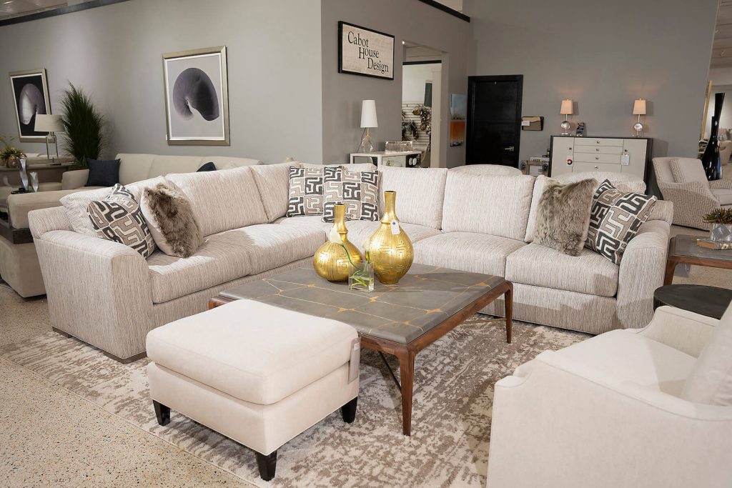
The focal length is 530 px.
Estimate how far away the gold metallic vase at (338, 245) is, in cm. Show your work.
Edge pixels: (345, 205), (317, 274)
Real span ≈ 36.5 cm
Span in pixels = sqrt((345 - 317)^2 + (274 - 205)^2) = 74 px
Distance = focal length * real span / span in pixels = 530 * 36.5 / 74 = 261.4 cm
